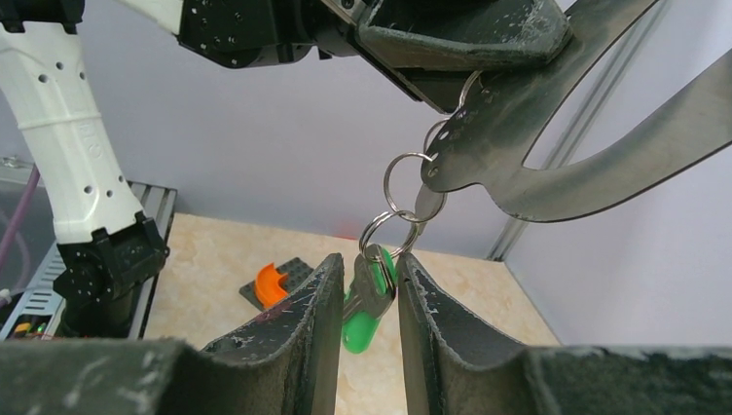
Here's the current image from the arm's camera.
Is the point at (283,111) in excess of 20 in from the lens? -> Yes.
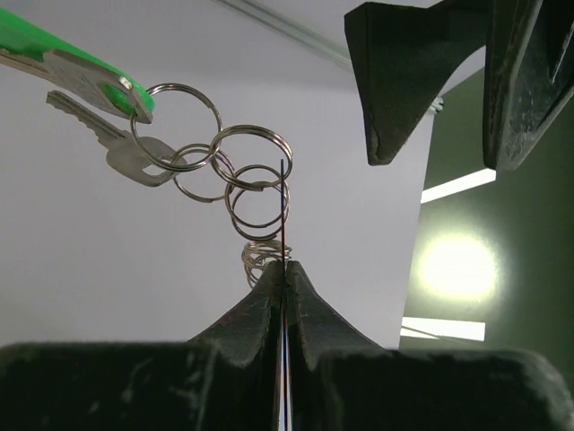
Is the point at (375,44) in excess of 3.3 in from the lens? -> Yes.
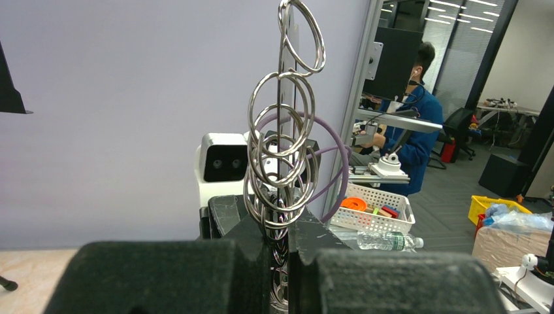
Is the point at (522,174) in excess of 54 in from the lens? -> Yes.
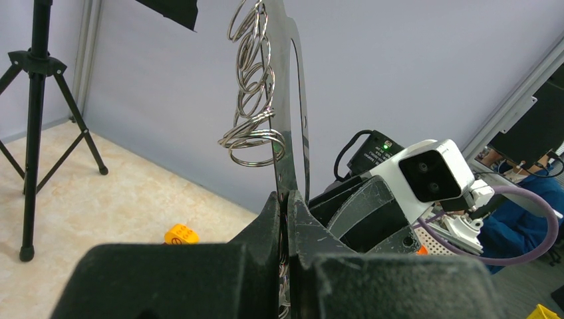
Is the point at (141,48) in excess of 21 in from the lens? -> Yes.
